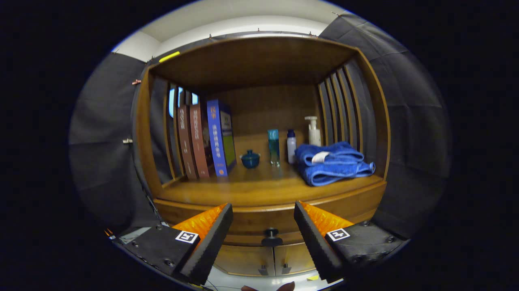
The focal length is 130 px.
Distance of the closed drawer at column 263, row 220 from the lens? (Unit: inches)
8.1
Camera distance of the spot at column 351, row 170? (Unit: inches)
9.5
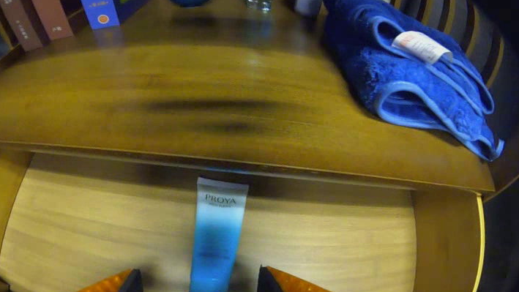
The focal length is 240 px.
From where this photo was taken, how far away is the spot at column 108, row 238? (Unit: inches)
6.6
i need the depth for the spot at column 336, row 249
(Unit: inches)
8.0
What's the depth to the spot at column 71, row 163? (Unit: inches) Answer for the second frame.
8.2
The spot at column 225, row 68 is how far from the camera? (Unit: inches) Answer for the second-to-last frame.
12.2
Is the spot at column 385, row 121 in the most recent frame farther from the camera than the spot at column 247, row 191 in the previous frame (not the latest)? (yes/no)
no
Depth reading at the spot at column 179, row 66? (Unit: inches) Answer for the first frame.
8.5
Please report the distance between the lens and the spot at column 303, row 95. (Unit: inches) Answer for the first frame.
20.0
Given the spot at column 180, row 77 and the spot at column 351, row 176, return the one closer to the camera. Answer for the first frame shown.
spot at column 351, row 176
